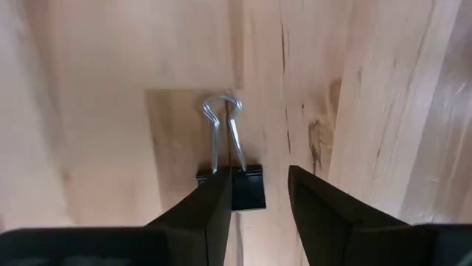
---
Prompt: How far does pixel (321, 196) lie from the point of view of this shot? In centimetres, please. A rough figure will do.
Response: 7 cm

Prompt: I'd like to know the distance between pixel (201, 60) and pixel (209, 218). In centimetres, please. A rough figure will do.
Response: 6 cm

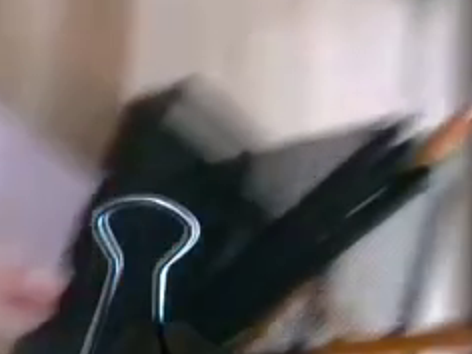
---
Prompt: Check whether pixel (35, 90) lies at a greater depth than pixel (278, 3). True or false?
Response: False

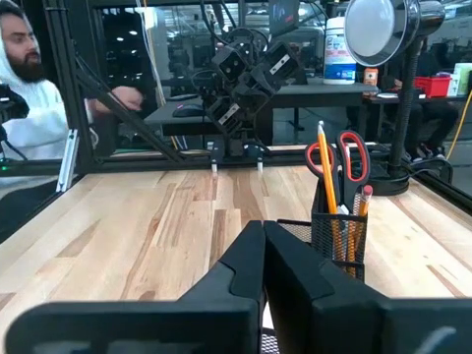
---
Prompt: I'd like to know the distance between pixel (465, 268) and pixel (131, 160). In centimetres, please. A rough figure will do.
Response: 67 cm

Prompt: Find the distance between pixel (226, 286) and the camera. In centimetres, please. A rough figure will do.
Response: 6 cm

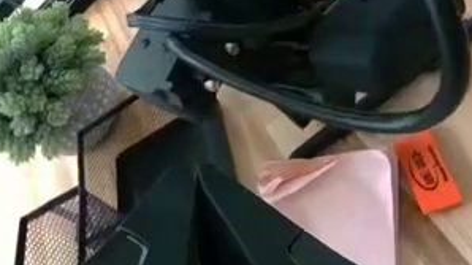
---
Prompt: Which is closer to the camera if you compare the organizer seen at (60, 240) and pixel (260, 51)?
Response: Pixel (260, 51)

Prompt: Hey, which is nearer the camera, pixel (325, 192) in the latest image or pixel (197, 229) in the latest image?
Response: Pixel (197, 229) in the latest image

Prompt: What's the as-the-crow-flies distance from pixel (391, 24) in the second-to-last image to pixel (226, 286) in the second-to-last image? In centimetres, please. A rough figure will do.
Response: 52 cm

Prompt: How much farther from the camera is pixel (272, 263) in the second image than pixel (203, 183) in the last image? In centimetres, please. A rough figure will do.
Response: 20 cm

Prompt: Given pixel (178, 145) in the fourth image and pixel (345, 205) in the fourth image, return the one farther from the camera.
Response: Pixel (178, 145) in the fourth image

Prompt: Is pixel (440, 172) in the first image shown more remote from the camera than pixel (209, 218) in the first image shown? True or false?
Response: True

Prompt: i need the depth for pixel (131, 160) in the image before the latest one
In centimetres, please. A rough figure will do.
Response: 77 cm

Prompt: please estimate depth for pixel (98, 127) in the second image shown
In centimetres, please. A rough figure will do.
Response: 28 cm

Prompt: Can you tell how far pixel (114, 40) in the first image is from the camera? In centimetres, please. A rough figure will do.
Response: 9 cm

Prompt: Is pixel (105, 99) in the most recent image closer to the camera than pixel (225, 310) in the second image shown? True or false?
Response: False

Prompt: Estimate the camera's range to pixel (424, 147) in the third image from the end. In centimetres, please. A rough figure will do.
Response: 27 cm

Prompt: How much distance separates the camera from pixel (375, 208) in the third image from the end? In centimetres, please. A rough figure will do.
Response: 28 cm

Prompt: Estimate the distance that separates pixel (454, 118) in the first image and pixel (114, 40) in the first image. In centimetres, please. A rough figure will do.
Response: 15 cm

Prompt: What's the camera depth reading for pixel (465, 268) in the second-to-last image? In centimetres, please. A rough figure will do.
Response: 37 cm

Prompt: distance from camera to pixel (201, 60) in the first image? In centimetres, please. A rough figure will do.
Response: 10 cm

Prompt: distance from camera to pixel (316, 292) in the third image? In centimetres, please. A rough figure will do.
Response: 6 cm

